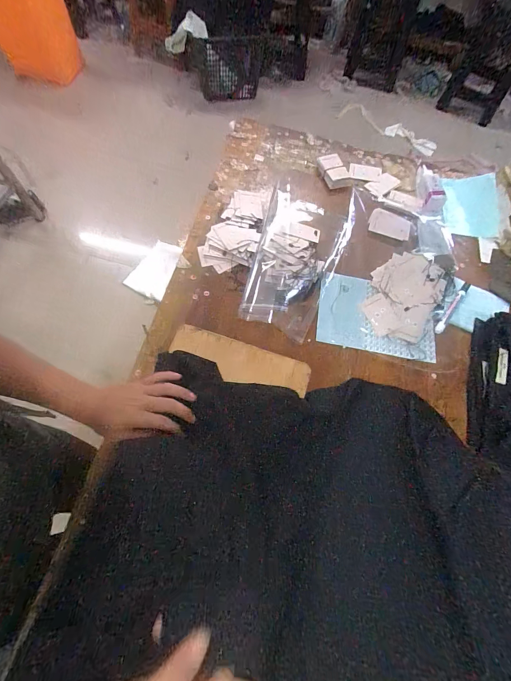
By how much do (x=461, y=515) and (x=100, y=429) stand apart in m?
0.555

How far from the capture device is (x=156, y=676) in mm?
274

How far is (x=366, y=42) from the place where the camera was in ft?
5.498

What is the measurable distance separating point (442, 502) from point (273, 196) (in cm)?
67.0

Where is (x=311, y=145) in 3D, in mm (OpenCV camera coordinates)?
(141, -496, 792)

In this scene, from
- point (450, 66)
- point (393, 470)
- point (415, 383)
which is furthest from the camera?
point (450, 66)

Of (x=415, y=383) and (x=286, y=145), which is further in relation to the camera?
(x=286, y=145)

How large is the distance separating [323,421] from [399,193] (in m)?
0.568

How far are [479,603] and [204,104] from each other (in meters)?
2.320

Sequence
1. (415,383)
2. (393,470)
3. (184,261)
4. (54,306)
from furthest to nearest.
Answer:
1. (54,306)
2. (184,261)
3. (415,383)
4. (393,470)

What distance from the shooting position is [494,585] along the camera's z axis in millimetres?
475

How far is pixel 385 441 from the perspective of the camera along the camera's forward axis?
0.548m

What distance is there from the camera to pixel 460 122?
76.94 inches

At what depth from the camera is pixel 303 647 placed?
0.448 metres

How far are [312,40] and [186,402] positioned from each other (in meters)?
2.321

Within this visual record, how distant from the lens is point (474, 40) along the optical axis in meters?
1.673

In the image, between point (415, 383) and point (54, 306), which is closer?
point (415, 383)

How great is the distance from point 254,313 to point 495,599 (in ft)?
1.793

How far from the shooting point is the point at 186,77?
1.849 metres

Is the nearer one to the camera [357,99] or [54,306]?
[54,306]

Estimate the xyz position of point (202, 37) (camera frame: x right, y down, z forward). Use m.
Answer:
(-0.269, -1.555, 1.586)

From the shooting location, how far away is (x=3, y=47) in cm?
184.2

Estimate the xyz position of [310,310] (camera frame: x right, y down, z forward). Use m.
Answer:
(0.107, -0.060, 0.625)
